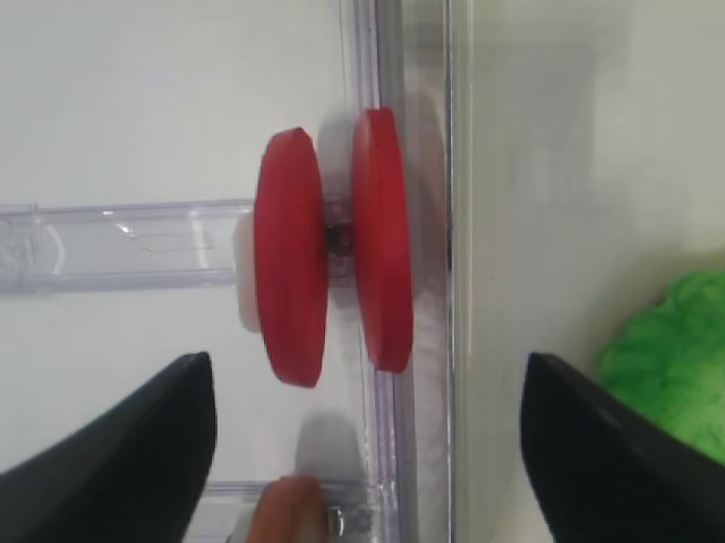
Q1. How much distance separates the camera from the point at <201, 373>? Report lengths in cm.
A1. 11cm

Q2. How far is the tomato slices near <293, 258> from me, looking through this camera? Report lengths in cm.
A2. 15cm

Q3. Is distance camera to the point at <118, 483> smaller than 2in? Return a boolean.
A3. false

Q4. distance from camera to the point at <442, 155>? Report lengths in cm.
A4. 21cm

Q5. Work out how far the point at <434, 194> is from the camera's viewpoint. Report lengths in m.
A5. 0.22m

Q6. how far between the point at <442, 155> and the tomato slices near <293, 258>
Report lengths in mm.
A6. 90mm

